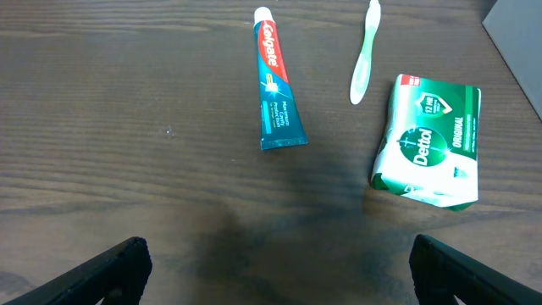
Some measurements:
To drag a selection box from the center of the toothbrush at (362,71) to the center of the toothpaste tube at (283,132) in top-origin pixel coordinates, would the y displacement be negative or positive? Positive
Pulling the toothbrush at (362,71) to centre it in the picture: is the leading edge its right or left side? Left
